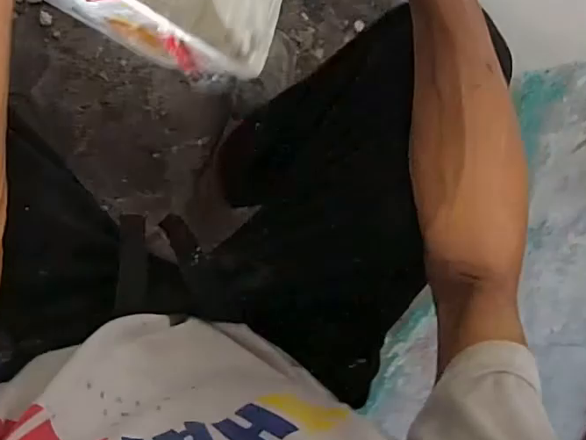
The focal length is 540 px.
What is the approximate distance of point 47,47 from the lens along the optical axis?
28.77 inches

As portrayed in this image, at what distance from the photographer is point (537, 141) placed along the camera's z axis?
874 millimetres

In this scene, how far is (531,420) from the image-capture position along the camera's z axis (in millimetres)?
279

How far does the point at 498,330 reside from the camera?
13.67 inches

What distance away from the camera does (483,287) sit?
364 mm

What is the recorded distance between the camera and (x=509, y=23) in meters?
0.86

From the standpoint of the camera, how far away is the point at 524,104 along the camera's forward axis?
37.20 inches

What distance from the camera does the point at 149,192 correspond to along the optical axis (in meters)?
0.81

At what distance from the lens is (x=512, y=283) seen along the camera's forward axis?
1.191 ft
